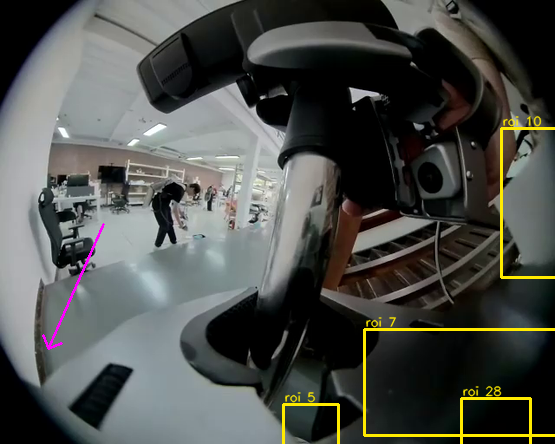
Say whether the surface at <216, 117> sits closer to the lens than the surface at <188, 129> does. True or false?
True

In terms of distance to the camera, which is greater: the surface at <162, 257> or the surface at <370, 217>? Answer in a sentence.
The surface at <162, 257> is more distant.

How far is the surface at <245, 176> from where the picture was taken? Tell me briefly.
3.14 m, roughly.

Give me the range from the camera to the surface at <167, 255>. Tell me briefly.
Somewhere near 1.43 m.

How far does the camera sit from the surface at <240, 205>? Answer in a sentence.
That's 3.28 m.

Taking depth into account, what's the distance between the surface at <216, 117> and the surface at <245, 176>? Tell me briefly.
~1.62 m

